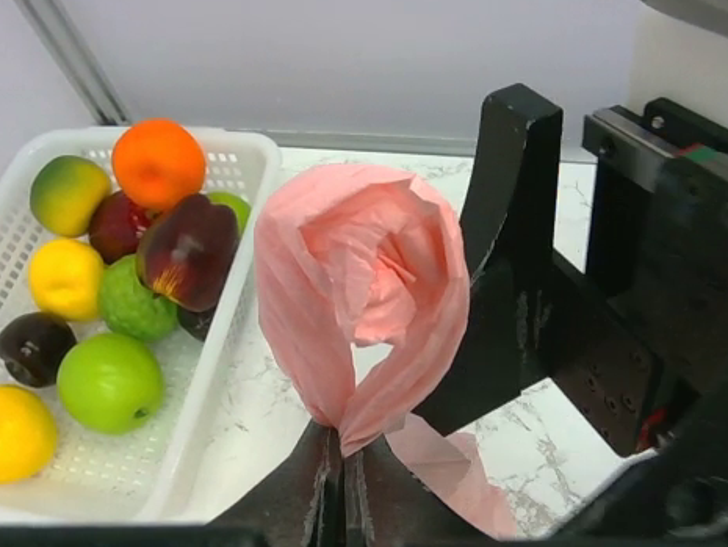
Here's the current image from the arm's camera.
To be horizontally centred in the photo, the yellow fruit at (2, 434) would need to move right.
If the smaller orange fruit at (158, 160) were picked up and set down at the yellow fruit at (2, 434), it would have traveled across the image to the left.
The sideways direction that takes the gripper toward the green apple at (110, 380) is left.
On the horizontal axis of the image, the gripper is positioned relative to the white lattice basket at (102, 477) on the right.
